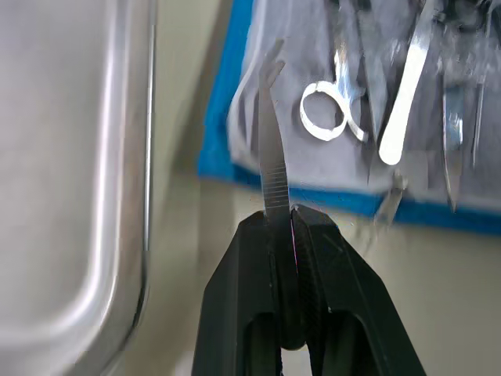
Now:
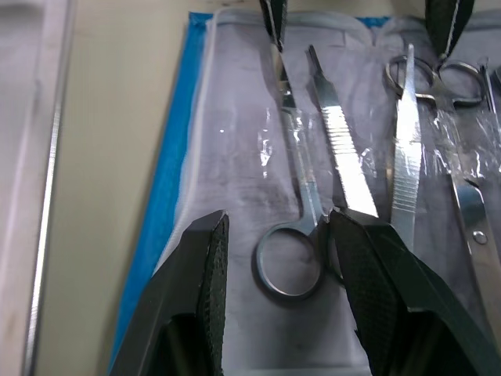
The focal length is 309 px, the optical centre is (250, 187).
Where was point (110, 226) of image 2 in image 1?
[175, 99]
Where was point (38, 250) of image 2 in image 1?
[123, 107]
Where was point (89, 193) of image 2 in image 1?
[157, 71]
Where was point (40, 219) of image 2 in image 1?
[122, 85]
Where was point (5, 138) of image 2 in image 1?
[78, 17]
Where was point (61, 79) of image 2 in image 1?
out of view
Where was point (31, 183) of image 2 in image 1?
[113, 56]
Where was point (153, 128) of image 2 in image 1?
[209, 26]
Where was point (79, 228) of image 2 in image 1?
[150, 97]
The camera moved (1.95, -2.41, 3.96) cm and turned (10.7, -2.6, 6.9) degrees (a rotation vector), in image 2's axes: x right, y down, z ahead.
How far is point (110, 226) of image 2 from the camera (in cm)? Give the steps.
Same point in image 1: (175, 99)
Lens distortion: small
With the camera's turn undone = (175, 99) rotated by (-10.7, 2.6, -6.9) degrees = (186, 168)
Shift in x = 186 − 110 = 76 px
Pixels from centre = 186 − 250 = -64 px
Depth = (focal length × move right − pixels from centre × move ahead) / shift = (309 × 1.95 − (-64) × 3.96) / 76 = (602.55 − (-253.44)) / 76 = 855.99 / 76 = 11.3 cm
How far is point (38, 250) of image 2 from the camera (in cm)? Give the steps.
Same point in image 1: (123, 107)
Lens distortion: small
With the camera's turn undone = (123, 107) rotated by (-10.7, 2.6, -6.9) degrees = (137, 181)
Shift in x = 137 − 38 = 99 px
Pixels from centre = 137 − 250 = -113 px
Depth = (focal length × move right − pixels from centre × move ahead) / shift = (309 × 1.95 − (-113) × 3.96) / 99 = (602.55 − (-447.48)) / 99 = 1050.03 / 99 = 10.6 cm
